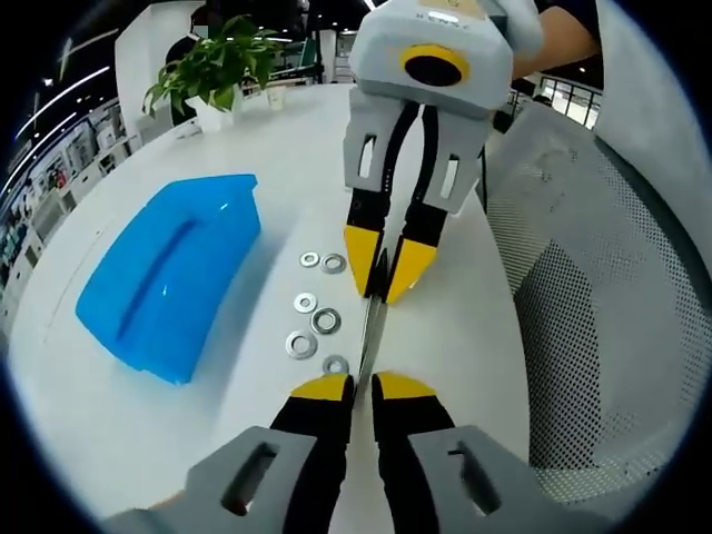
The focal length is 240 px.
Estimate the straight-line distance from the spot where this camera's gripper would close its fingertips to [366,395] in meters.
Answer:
0.012

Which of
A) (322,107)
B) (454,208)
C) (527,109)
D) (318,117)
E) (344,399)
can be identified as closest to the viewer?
(344,399)

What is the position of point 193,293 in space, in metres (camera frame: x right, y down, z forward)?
(-0.102, 0.015, 0.116)

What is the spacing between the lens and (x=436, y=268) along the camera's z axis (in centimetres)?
17.9

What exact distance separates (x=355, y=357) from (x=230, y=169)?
32.6 cm

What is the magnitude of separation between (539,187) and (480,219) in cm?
9.2

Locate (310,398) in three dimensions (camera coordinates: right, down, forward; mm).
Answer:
(-19, 50, 78)

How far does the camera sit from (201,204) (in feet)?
0.626

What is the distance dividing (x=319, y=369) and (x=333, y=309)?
0.136 feet

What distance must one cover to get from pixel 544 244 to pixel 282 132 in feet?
1.595

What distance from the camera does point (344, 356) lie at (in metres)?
0.131

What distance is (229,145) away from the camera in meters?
0.380

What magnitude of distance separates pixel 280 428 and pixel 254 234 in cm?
16.9

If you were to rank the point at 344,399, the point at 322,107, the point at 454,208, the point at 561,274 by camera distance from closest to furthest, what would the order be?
1. the point at 344,399
2. the point at 454,208
3. the point at 561,274
4. the point at 322,107

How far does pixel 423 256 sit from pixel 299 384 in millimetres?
103

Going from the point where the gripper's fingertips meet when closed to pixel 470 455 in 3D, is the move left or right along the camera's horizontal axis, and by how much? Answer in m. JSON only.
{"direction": "right", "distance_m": 0.026}

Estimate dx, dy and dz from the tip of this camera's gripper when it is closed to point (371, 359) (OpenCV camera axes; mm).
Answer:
(3, -5, 15)

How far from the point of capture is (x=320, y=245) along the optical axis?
0.192m

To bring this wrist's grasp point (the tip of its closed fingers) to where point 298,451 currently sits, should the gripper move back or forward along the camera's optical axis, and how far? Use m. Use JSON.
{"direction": "back", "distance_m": 0.067}

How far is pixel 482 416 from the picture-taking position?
10.4 centimetres

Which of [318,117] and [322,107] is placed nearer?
[318,117]

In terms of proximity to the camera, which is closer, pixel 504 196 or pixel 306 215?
pixel 306 215

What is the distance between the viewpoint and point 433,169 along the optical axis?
11.6cm

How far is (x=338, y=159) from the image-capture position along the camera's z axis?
12.11 inches

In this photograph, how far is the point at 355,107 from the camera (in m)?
0.110

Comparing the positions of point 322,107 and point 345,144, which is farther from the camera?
point 322,107

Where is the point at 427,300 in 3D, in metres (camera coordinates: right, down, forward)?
(0.048, 0.023, 0.159)
